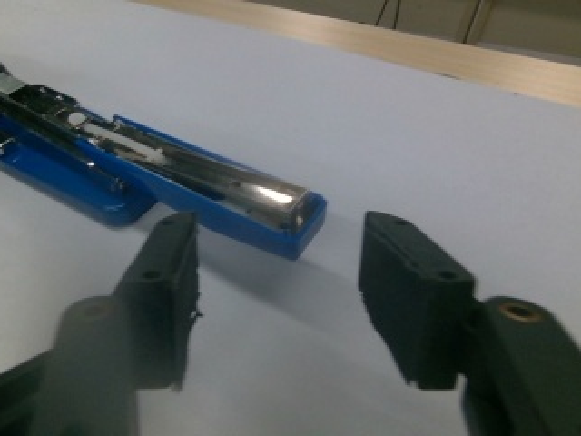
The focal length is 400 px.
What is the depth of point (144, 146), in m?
0.170
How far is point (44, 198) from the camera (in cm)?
19.8
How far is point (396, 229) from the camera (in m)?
0.088
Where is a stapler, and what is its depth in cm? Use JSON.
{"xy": [69, 182], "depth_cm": 19.1}
